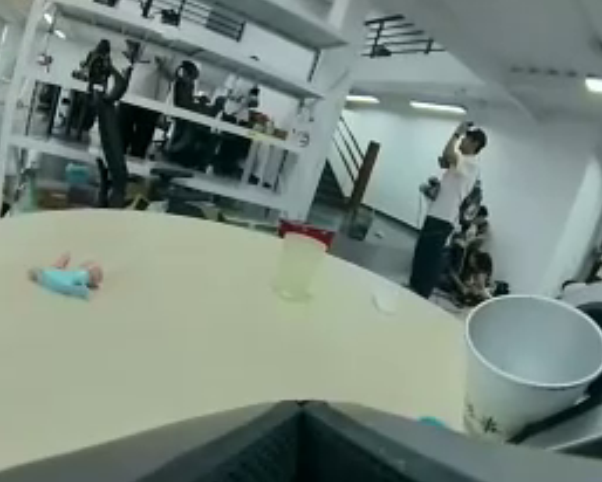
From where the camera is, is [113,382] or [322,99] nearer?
[113,382]

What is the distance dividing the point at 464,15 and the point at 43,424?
412.2cm

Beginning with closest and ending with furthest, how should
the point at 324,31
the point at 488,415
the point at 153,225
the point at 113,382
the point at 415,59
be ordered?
1. the point at 488,415
2. the point at 113,382
3. the point at 153,225
4. the point at 324,31
5. the point at 415,59

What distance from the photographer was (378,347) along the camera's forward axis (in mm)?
528

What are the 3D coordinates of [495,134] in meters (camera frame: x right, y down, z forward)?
(2.944, -1.603, 4.839)

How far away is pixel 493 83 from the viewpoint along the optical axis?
3.738 m

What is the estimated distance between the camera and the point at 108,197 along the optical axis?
1.466 meters

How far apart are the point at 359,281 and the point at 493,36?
12.422ft

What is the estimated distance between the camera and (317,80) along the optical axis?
2.660m

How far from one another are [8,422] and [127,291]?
254 millimetres

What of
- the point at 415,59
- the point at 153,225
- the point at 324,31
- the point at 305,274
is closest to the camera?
the point at 305,274

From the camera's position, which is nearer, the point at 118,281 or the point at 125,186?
the point at 118,281

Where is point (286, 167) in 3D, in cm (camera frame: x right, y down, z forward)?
(-11.2, -59.8, 280.6)

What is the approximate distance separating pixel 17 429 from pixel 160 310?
23.8cm

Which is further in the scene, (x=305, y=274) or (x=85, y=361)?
(x=305, y=274)

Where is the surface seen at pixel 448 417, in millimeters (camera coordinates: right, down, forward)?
(183, 220, 396)

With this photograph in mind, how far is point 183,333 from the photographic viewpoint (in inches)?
15.82

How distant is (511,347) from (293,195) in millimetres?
2578

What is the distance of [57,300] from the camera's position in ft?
1.185

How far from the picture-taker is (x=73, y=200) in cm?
199.3

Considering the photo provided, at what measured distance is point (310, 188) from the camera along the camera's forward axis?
9.041ft

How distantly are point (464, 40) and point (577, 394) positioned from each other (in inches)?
165.42

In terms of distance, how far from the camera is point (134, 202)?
1728mm
